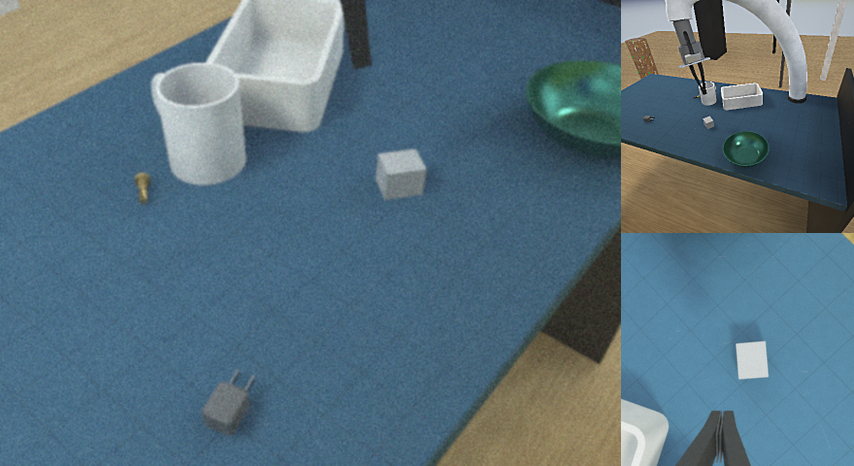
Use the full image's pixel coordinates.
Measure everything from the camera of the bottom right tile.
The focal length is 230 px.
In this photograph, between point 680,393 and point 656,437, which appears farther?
point 680,393

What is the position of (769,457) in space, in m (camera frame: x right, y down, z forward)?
(0.037, 0.125, 0.269)

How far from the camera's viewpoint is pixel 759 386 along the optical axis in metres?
0.275

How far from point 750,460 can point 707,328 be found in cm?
16.4

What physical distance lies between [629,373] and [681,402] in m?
0.076

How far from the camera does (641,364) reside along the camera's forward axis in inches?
11.34

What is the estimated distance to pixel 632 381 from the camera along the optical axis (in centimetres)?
28.8

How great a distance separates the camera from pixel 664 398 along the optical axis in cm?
28.3

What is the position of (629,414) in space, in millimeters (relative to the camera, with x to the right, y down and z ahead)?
(-116, 69, 248)

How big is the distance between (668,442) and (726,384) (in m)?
0.100

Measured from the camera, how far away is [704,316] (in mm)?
285

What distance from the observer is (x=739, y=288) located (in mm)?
283

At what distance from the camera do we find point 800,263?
10.99 inches

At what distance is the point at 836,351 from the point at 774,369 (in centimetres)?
7.5

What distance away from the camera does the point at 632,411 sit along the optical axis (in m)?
0.260
